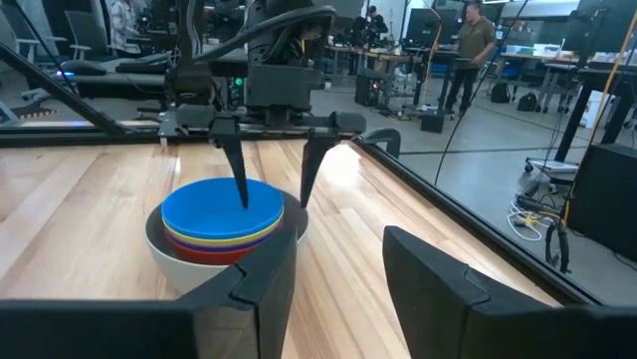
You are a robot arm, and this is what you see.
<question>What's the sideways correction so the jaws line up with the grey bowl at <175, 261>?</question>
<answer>12.5 cm to the left.</answer>
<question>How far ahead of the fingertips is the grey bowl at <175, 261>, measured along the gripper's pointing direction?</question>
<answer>About 12.5 cm.</answer>
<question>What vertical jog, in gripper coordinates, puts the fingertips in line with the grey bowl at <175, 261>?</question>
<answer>9.7 cm down.</answer>
